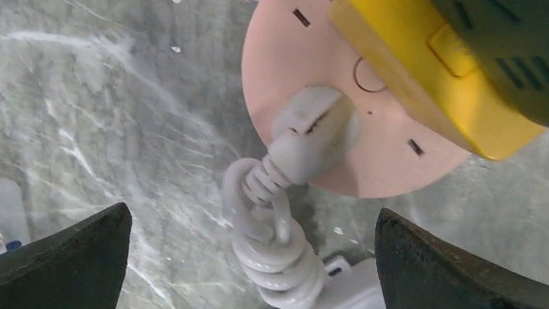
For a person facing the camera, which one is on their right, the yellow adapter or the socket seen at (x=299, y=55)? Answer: the socket
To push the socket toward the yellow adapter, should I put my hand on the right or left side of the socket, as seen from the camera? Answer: left
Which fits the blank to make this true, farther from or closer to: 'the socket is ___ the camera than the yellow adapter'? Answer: farther from
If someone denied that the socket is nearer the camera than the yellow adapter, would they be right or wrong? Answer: right
